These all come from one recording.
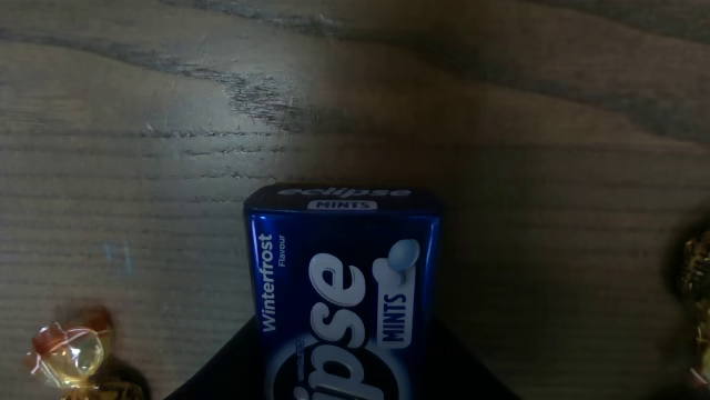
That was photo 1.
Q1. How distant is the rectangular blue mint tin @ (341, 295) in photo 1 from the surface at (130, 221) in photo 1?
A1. about 6.2 centimetres

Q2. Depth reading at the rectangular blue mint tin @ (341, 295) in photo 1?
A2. about 6.8 centimetres

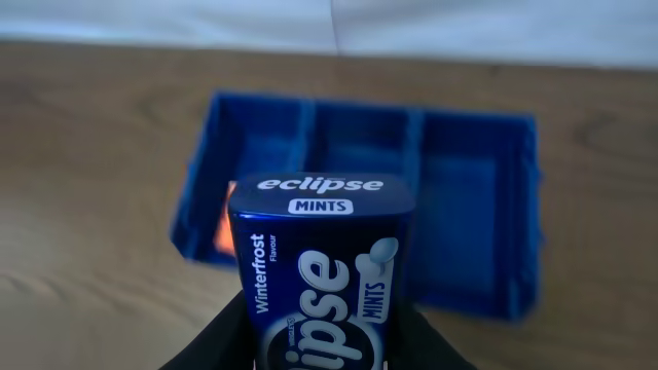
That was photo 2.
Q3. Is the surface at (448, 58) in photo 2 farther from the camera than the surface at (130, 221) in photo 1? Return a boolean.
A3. true

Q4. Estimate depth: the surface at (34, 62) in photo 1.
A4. about 8.5 centimetres

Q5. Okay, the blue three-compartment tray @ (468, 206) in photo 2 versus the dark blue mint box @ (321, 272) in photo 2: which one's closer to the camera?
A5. the dark blue mint box

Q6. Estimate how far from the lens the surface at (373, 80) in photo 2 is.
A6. about 41.5 centimetres

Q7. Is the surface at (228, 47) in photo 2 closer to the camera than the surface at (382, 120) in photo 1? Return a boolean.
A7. false

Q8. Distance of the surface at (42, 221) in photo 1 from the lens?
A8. about 9.4 centimetres

